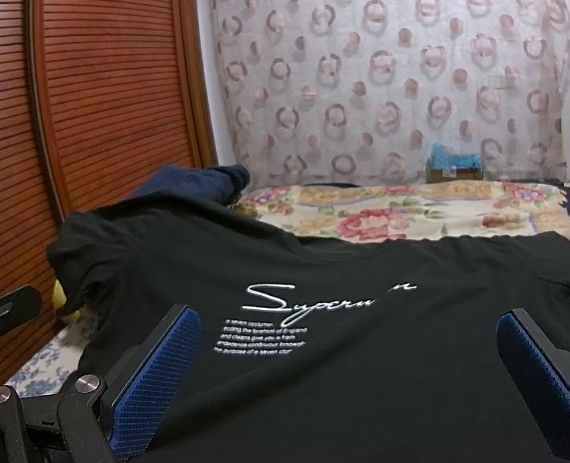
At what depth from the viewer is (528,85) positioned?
161.4 centimetres

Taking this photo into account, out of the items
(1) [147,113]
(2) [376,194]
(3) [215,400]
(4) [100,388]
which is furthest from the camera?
(2) [376,194]

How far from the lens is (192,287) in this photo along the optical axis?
43.9cm

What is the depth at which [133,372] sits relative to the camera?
0.08 meters

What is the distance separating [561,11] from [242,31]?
6.781 feet

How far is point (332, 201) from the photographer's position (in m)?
1.51

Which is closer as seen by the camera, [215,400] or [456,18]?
[215,400]

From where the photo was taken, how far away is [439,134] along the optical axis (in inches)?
78.10

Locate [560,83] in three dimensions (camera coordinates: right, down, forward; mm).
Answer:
(1592, -865, 1521)

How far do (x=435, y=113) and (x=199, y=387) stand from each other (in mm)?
2086

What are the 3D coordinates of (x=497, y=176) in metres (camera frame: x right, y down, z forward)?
(1.283, -0.324, 1.901)

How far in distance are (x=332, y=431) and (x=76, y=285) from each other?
349 millimetres

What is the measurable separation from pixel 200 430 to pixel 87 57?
111.1cm

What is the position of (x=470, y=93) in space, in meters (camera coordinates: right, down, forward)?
(1.075, -0.815, 1.809)

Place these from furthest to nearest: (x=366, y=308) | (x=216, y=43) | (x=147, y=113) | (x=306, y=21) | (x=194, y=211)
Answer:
(x=216, y=43)
(x=306, y=21)
(x=147, y=113)
(x=194, y=211)
(x=366, y=308)

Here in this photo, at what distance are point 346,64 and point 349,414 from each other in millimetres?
2135

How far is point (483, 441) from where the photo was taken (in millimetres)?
195

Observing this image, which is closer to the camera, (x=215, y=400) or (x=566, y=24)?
(x=215, y=400)

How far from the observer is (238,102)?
93.58 inches

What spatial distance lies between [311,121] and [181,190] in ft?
6.13

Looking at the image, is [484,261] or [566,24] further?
[566,24]

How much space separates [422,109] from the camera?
1968mm

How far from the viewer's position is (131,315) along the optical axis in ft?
1.28
